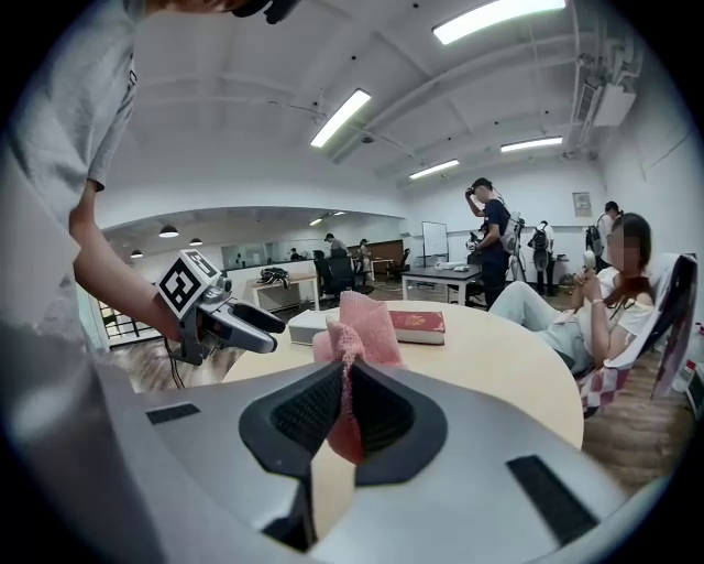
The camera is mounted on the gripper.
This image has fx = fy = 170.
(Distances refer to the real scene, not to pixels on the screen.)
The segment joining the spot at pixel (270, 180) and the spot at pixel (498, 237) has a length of 379 cm.
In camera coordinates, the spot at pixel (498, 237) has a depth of 121 cm.
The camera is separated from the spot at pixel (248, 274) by 278 cm.
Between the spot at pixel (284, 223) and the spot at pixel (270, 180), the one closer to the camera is the spot at pixel (270, 180).
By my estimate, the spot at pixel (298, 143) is 298 cm from the camera.
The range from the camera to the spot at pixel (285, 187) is 307 cm.
